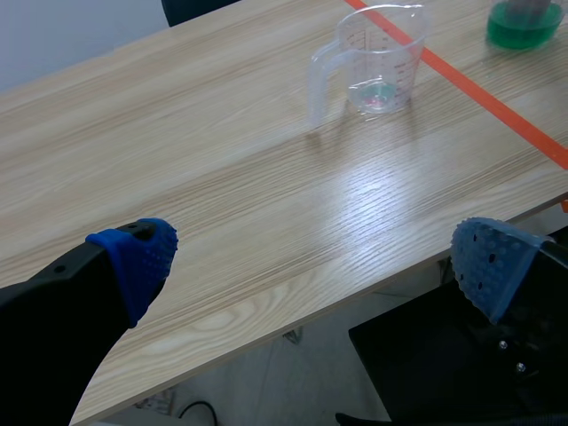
Measured from the camera, the spot at column 475, row 378 sits behind the spot at column 349, row 169 by three inches.
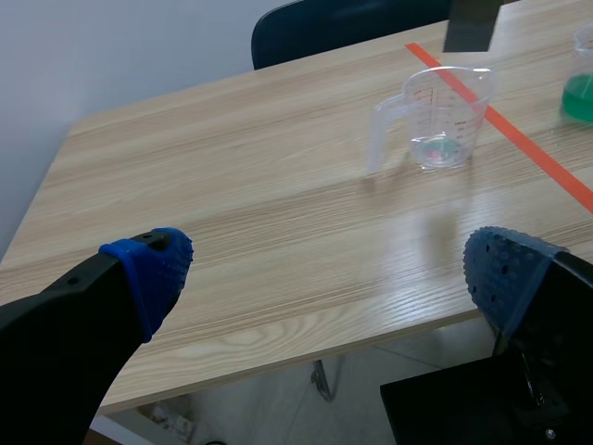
Measured from the camera, the spot at column 121, row 95 sits behind the spot at column 494, row 248 by twenty-six inches.
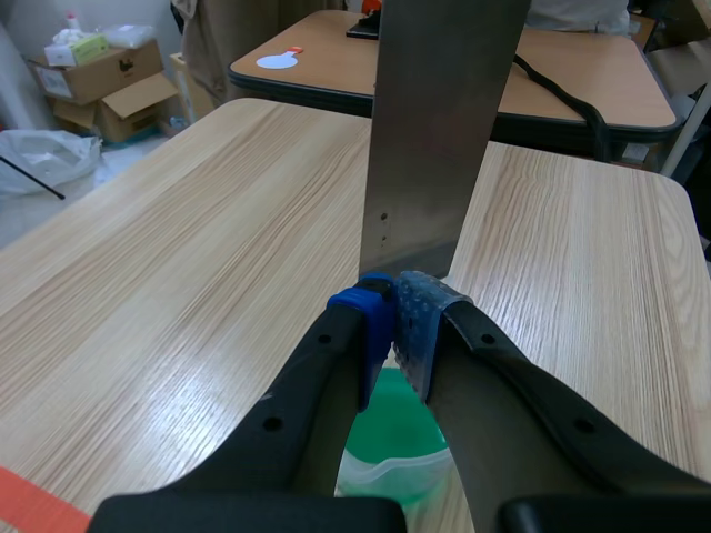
Measured from the camera, the spot at column 291, row 48 sits behind the spot at column 326, row 207 by thirteen inches.
